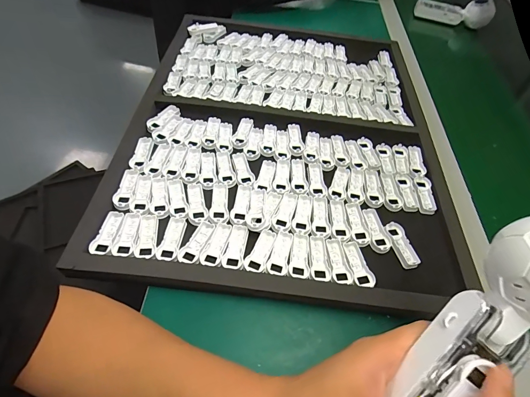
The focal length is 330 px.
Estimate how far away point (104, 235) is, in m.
0.348
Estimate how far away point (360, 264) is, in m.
0.346
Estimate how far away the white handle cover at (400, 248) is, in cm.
37.8
